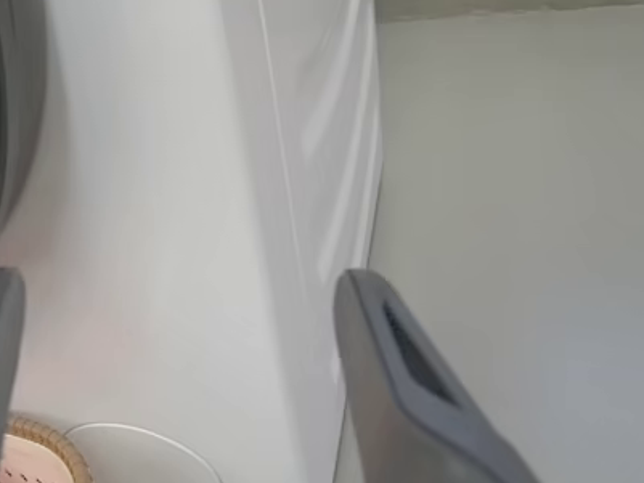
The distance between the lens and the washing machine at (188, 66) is 31.6 centimeters.
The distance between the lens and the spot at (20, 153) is 32.4 centimeters.
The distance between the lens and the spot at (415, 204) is 88.4 centimeters.
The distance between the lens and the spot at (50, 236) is 38.9 centimeters.
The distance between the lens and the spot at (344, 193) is 63.9 centimeters.
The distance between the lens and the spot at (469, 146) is 95.5 centimeters.
